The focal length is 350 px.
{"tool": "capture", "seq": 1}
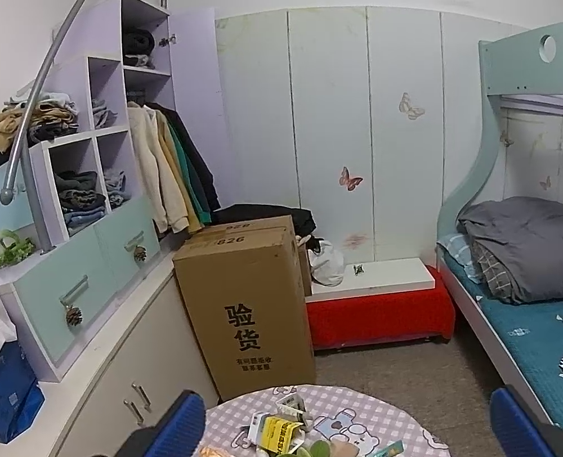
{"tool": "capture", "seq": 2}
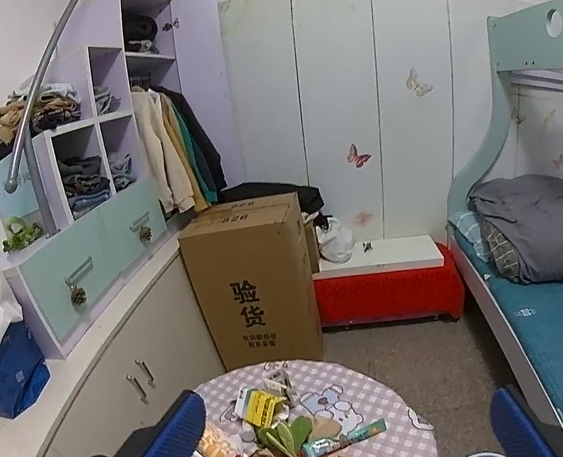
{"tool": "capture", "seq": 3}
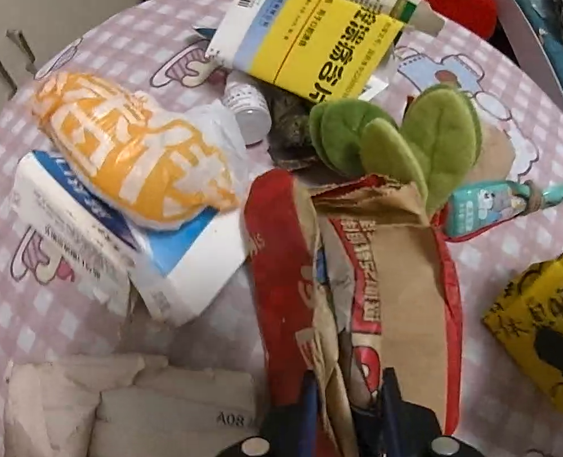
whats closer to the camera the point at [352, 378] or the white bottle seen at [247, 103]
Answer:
the point at [352, 378]
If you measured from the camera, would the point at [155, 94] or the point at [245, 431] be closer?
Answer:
the point at [245, 431]
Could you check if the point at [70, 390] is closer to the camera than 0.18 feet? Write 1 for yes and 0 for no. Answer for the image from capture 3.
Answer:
0
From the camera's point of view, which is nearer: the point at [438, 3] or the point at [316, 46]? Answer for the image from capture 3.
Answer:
the point at [316, 46]
